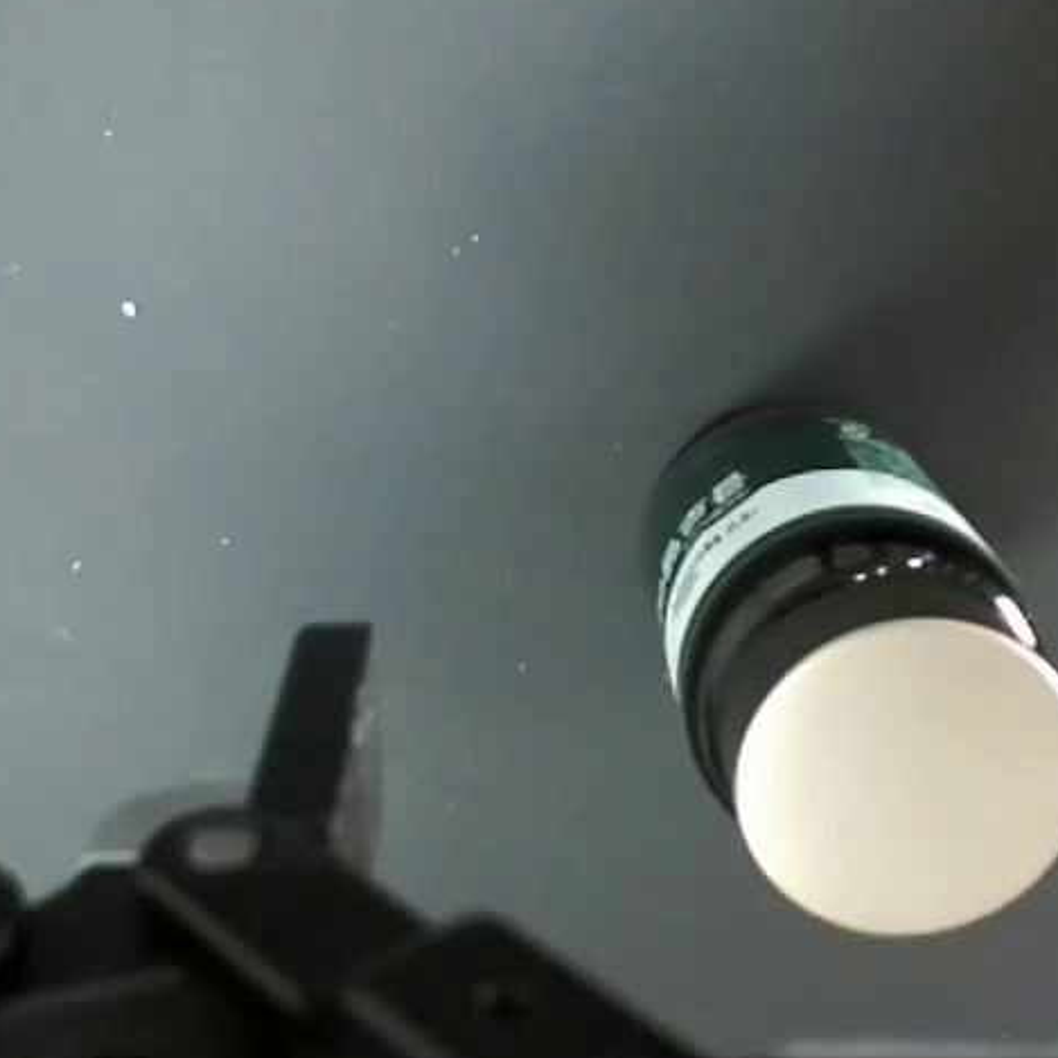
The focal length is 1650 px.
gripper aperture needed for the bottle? 62 millimetres.
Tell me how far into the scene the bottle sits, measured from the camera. 275 millimetres.
